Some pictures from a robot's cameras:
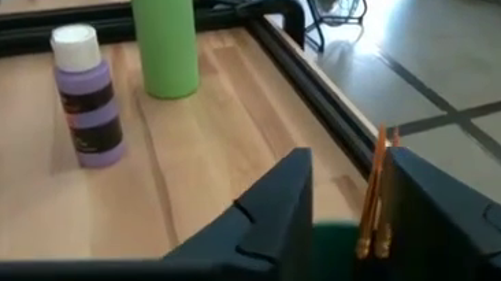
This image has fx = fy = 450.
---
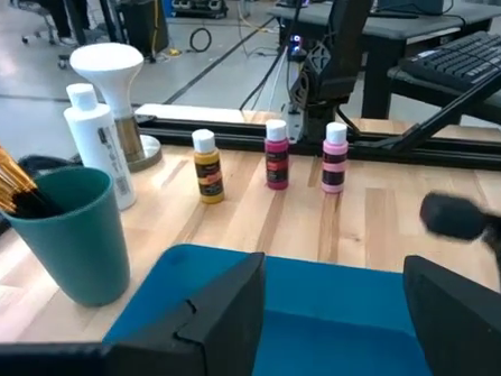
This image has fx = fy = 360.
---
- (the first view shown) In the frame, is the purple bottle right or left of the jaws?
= left
